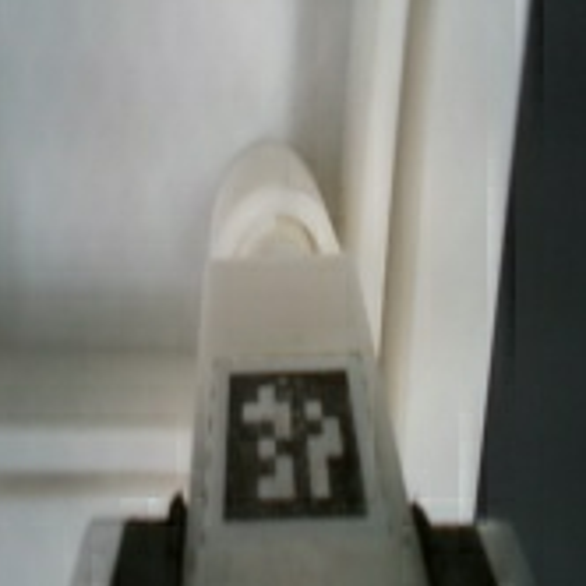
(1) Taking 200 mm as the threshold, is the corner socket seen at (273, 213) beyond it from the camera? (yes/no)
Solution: No.
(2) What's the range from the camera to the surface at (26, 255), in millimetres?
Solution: Roughly 151 mm.
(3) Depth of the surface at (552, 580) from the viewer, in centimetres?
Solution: The surface at (552, 580) sits about 19.5 cm away.
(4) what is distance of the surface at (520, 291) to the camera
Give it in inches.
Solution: Estimated at 6.8 in.
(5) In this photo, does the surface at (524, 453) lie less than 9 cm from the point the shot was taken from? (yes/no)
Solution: No.
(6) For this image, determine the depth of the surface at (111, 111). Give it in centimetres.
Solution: Roughly 14.7 cm from the viewpoint.
